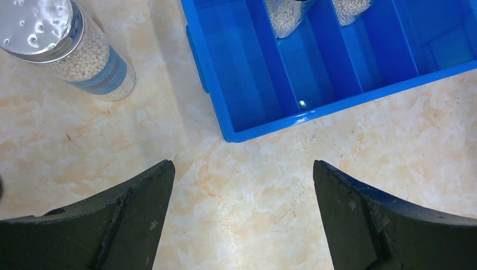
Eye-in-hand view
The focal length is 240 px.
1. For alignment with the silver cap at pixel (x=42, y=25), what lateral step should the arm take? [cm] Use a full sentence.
With respect to the gripper tips, the lateral displacement of the silver cap at pixel (x=42, y=25) is 13.3 centimetres to the left.
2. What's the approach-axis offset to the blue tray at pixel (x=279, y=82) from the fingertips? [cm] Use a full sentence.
Projected onto the approach axis, the distance from the fingertips to the blue tray at pixel (x=279, y=82) comes to 16.7 centimetres.
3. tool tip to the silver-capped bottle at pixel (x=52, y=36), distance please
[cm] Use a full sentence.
The gap from the gripper tips to the silver-capped bottle at pixel (x=52, y=36) is around 15.4 centimetres.
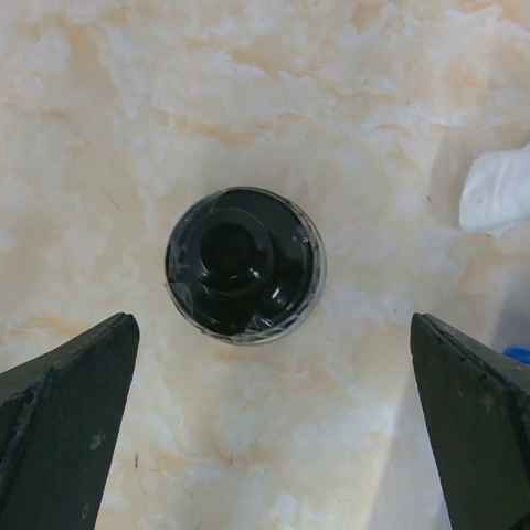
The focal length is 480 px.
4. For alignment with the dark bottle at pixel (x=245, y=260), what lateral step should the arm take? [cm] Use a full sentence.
With respect to the gripper tips, the lateral displacement of the dark bottle at pixel (x=245, y=260) is 0.8 centimetres to the left.
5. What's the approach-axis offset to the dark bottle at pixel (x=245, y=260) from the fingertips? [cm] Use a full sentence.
Projected onto the approach axis, the distance from the fingertips to the dark bottle at pixel (x=245, y=260) comes to 1.0 centimetres.
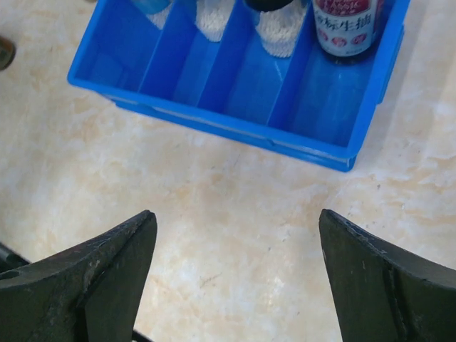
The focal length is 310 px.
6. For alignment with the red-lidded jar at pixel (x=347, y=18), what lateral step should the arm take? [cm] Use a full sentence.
With respect to the gripper tips, the lateral displacement of the red-lidded jar at pixel (x=347, y=18) is 9.2 centimetres to the right.
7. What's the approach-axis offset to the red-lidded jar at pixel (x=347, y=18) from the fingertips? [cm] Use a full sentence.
Projected onto the approach axis, the distance from the fingertips to the red-lidded jar at pixel (x=347, y=18) comes to 19.2 centimetres.
